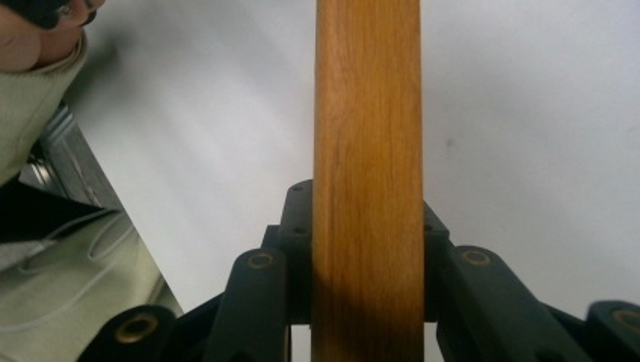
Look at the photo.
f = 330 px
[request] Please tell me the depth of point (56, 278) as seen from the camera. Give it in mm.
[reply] approximately 309 mm
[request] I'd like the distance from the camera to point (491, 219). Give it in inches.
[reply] approximately 6.8 in
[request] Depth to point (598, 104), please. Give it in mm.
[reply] approximately 162 mm
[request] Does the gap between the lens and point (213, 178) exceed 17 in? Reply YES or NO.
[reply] NO
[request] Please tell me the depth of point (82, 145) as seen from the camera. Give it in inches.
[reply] approximately 44.9 in
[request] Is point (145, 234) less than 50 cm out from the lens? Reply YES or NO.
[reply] YES
